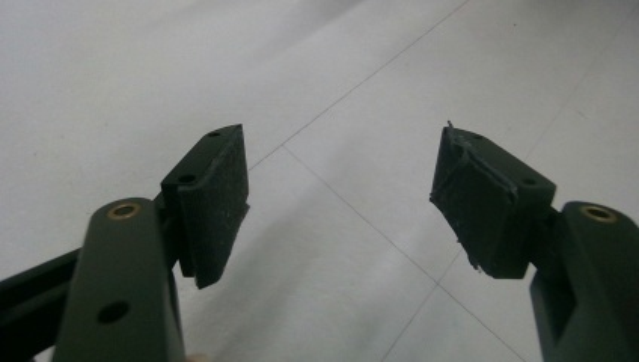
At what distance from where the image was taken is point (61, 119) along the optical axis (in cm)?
15.2

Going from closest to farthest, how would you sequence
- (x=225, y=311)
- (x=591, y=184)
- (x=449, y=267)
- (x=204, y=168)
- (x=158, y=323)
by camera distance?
(x=158, y=323) < (x=204, y=168) < (x=225, y=311) < (x=449, y=267) < (x=591, y=184)

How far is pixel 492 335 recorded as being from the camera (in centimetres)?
13.1

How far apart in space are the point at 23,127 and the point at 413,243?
0.606 feet

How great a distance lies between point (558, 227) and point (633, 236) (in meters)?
0.01

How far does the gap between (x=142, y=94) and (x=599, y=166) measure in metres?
0.26

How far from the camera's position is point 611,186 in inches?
7.11

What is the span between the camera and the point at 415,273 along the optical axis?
140 millimetres

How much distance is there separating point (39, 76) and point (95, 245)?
0.15 meters

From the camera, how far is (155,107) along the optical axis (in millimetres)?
165

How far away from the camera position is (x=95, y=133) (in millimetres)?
152

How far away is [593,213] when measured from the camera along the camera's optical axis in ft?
0.22

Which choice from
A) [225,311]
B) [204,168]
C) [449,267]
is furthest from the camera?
[449,267]

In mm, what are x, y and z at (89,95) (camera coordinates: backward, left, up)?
(-162, 114, 42)

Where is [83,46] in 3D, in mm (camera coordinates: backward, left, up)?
(-177, 128, 73)

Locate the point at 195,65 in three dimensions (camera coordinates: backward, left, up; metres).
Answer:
(-0.182, 0.069, 0.064)

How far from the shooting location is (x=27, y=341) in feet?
0.22

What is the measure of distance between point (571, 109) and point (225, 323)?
23.8 centimetres

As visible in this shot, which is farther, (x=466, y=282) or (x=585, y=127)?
(x=585, y=127)

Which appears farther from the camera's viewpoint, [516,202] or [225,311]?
[225,311]

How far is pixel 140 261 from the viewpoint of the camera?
0.06 meters

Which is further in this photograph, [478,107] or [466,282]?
[478,107]

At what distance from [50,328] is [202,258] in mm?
33
